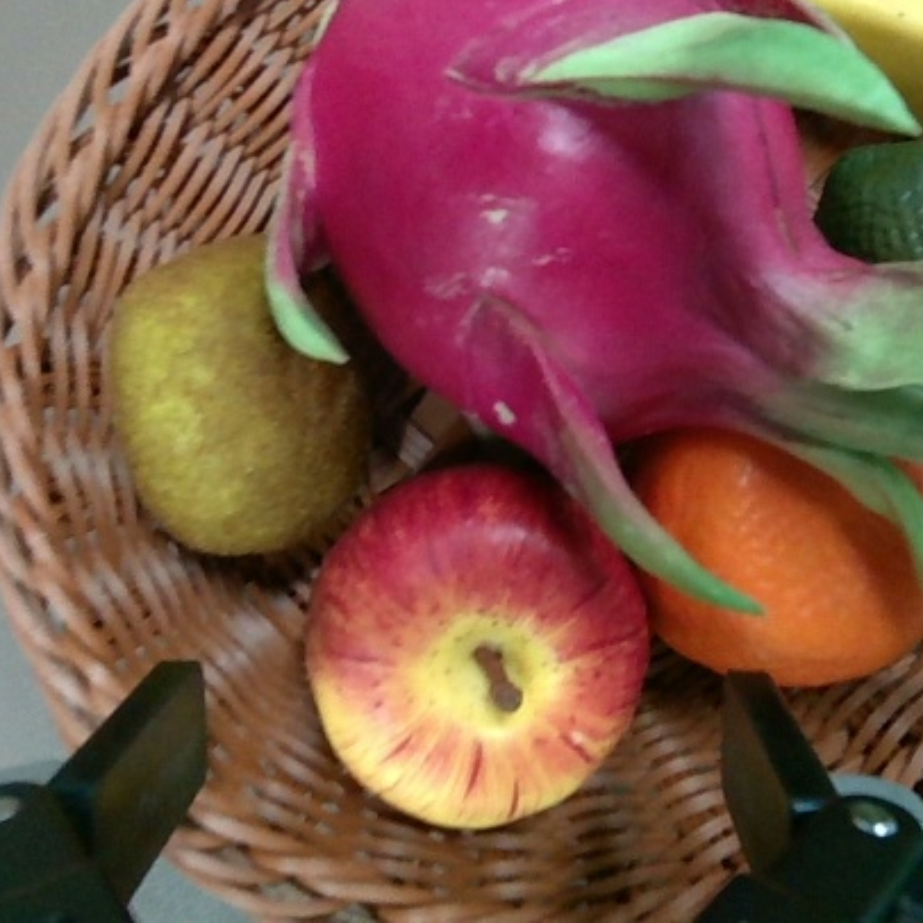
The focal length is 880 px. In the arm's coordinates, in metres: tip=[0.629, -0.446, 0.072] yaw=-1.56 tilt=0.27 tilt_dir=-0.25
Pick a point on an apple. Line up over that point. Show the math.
Apple: at (476, 614)
Going straight down, the gripper lands at: (465, 717)
Error right in the picture ≈ 0.002 m
Error up in the picture ≈ 0.019 m
Picture right, in the arm's axes = (cos(yaw), sin(yaw)) = (cos(-1.56), sin(-1.56)) = (0.011, -1.000)
Picture up, in the arm's axes = (-sin(yaw), cos(yaw)) = (1.000, 0.011)
Move = error right × picture right + error up × picture up = 0.002 × (0.011, -1.000) + 0.019 × (1.000, 0.011) = (0.019, -0.002) m
New position = tip + move = (0.629, -0.446) + (0.019, -0.002) = (0.648, -0.448) m
Length of the move = √(0.019² + (-0.002)²) = 0.019 m
Lined up before the move (within 0.02 m)? 0.019 < 0.02, so yes
